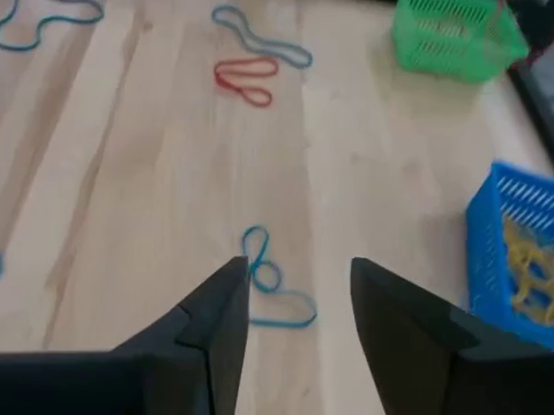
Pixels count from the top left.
<question>Using depth, how far is the spot at (x=69, y=76) from the spot at (x=474, y=144) (inches)?</question>
<answer>17.5 inches.</answer>
<question>How far is the spot at (x=107, y=163) beyond the spot at (x=379, y=354) as seen from the camera (inches)?</question>
<answer>9.2 inches.</answer>
<question>Say how much deeper the spot at (x=474, y=144) sits than the spot at (x=21, y=145). In inches, please.</question>
<answer>5.2 inches.</answer>
<question>Depth to the spot at (x=177, y=247), please. In inches, please.</question>
<answer>11.6 inches.</answer>
